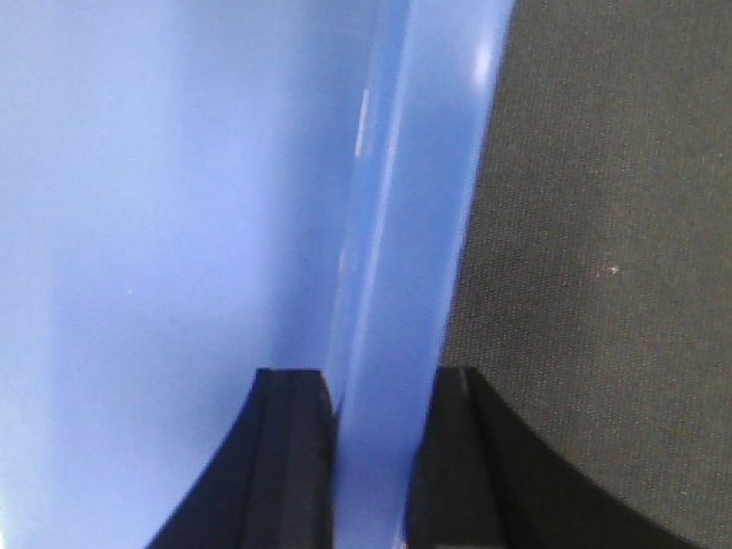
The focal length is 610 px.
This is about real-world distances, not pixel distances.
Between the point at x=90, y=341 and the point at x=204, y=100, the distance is 6.2 cm.
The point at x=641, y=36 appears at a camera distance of 25.7 cm.
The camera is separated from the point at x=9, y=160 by 13.5 cm.
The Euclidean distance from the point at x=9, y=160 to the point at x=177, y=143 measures 4.1 cm.
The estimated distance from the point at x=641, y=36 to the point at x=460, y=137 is 21.7 cm.
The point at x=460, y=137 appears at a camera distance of 8.6 cm.
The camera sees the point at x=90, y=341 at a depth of 14.1 cm.
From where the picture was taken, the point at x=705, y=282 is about 25.9 cm away.
